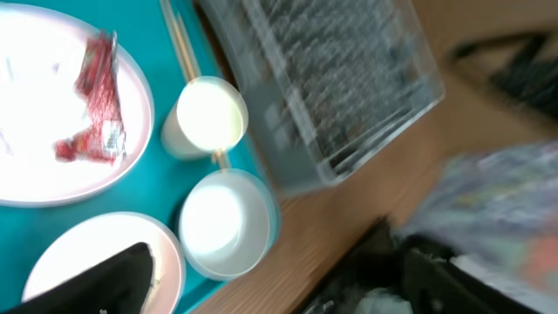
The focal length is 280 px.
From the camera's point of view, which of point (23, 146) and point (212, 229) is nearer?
point (23, 146)

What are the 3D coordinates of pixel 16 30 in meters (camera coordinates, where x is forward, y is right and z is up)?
(0.262, -0.246, 0.118)

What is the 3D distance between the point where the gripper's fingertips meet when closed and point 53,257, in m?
0.246

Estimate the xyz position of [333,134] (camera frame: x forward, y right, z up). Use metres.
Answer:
(0.519, 0.098, 0.042)

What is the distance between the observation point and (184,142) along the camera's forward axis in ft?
0.938

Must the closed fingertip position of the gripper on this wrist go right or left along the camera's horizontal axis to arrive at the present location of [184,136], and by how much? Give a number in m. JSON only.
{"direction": "left", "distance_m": 0.092}

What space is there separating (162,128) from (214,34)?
17.0 centimetres

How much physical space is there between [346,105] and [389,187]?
0.723 feet

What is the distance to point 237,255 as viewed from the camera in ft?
1.138

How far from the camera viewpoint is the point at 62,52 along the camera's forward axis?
287 mm

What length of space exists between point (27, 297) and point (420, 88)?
2.519 ft

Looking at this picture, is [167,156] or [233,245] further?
[233,245]

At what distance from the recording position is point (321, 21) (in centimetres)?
56.0

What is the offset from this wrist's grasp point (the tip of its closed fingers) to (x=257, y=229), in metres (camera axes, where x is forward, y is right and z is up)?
(0.270, -0.028, -0.059)

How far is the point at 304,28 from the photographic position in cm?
52.5

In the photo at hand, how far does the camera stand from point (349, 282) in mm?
457

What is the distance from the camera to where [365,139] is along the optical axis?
1.856 ft

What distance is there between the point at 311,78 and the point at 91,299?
49.1cm

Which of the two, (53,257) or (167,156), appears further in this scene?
(167,156)

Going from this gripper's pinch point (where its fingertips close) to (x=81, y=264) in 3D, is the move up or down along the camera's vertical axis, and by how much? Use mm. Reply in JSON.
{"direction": "down", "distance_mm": 65}

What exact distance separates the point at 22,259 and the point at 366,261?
0.422 m

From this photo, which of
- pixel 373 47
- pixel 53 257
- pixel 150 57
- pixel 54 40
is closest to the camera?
pixel 53 257

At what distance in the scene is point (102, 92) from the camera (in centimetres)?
28.7

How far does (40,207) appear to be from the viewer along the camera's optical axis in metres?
0.255

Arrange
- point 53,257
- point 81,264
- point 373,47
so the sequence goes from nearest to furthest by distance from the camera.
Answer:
point 53,257, point 81,264, point 373,47

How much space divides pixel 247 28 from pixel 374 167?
0.402m

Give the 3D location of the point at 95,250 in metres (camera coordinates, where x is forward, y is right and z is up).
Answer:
(0.267, -0.175, -0.088)
